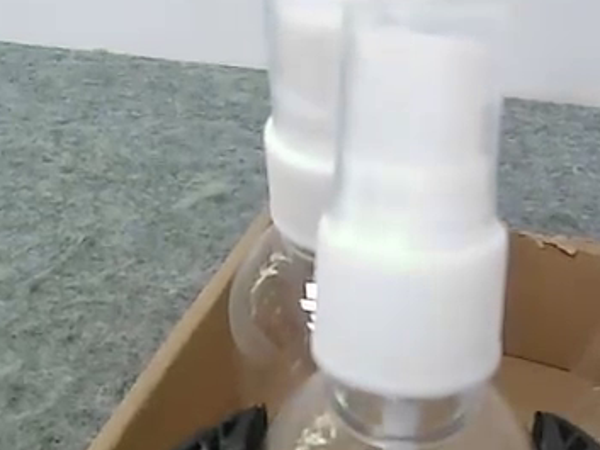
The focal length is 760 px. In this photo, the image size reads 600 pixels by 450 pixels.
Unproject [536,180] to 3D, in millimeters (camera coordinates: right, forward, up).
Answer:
(108, 345, 20)

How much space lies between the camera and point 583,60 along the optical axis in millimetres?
396

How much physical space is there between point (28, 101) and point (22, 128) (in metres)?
0.03

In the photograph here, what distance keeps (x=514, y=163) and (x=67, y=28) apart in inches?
9.84

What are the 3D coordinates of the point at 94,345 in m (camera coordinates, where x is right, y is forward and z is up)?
(-0.066, 0.252, -0.039)

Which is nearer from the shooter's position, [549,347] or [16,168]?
[549,347]

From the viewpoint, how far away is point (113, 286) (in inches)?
10.80

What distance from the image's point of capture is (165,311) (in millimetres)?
264

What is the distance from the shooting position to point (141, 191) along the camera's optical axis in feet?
1.05

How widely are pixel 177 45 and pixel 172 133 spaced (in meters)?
0.09

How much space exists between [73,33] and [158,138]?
0.12 metres

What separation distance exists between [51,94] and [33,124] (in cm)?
2.9

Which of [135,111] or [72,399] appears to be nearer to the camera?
[72,399]

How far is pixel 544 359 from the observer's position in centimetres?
24.0

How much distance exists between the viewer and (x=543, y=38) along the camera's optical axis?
396 mm

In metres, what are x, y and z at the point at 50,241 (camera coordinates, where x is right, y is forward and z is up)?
(-0.092, 0.295, -0.007)

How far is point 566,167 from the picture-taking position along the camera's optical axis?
0.35 metres

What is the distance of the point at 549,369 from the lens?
23.9 cm

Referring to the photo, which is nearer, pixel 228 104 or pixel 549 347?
pixel 549 347

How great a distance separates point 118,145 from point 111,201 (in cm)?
4.3

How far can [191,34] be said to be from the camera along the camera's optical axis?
1.385ft
